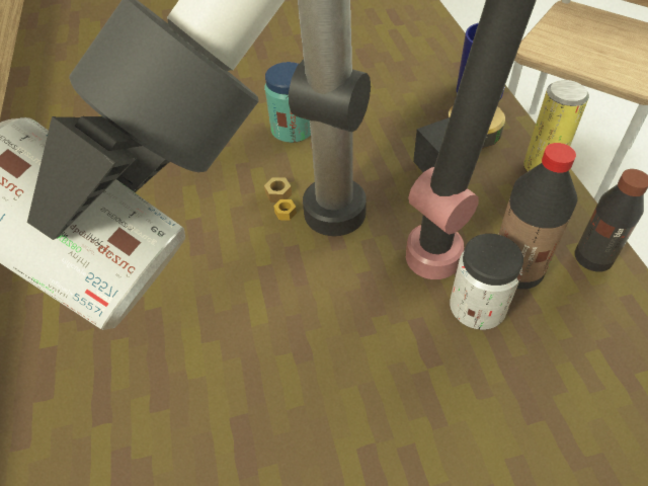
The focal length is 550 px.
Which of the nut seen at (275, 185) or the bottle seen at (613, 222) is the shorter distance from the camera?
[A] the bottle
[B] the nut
A
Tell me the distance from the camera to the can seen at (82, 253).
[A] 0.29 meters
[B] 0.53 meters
A
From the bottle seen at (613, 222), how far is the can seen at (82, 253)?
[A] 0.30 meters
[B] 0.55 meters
B
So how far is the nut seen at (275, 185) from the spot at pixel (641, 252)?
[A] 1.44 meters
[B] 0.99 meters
A
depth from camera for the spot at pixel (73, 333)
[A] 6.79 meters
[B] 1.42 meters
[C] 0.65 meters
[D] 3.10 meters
C
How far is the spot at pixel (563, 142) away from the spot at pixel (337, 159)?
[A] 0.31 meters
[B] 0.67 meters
A
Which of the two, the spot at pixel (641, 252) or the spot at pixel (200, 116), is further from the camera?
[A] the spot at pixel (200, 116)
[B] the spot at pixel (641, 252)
B
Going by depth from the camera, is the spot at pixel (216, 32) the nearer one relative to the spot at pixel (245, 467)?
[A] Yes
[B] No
A
